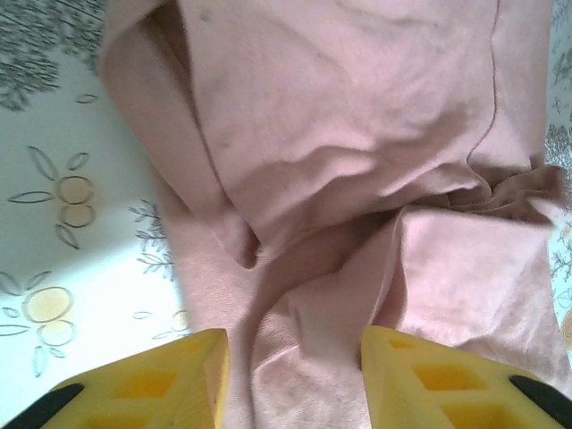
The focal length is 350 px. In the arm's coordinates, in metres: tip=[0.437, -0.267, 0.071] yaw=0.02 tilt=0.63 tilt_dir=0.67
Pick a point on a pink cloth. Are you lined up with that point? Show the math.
Pink cloth: at (344, 147)
Where the gripper would land if lowered vertically: (229, 292)
Gap right in the image ~ 0.049 m
Gap up in the image ~ 0.057 m
Image right, in the arm's axes = (cos(yaw), sin(yaw)) = (cos(0.02), sin(0.02)) = (1.000, 0.020)
Image up, in the arm's axes = (-sin(yaw), cos(yaw)) = (-0.020, 1.000)
Move = gap right * image right + gap up * image up = 0.049 * (1.000, 0.020) + 0.057 * (-0.020, 1.000) = (0.048, 0.058) m
Goal = tip + move = (0.437, -0.267) + (0.048, 0.058) = (0.485, -0.209) m
Length of the move = sqrt(0.048**2 + 0.058**2) = 0.075 m
Lined up (within 0.02 m)? 0.075 >= 0.02, so no
